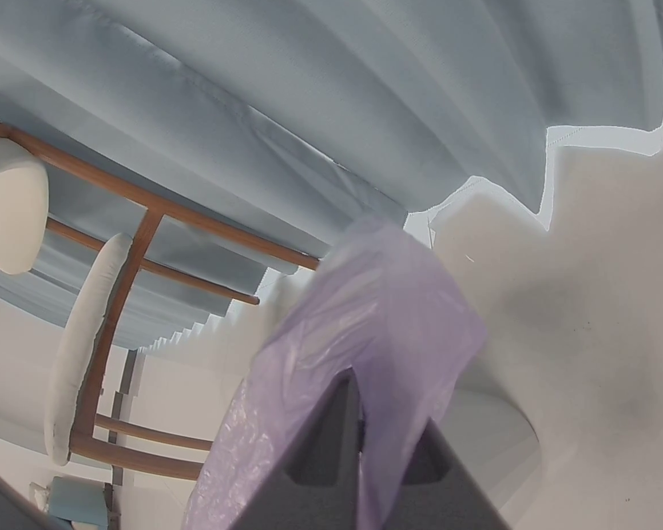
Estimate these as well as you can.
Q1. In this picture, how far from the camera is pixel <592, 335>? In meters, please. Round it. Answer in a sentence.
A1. The distance between the lens and pixel <592, 335> is 0.26 m.

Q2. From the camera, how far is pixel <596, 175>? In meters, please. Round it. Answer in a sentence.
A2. The distance from the camera to pixel <596, 175> is 0.28 m.

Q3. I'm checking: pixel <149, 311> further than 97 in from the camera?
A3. Nope

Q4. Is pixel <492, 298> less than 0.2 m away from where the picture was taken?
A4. Nope

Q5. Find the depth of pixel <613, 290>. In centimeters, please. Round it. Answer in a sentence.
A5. Pixel <613, 290> has a depth from the camera of 25 cm.

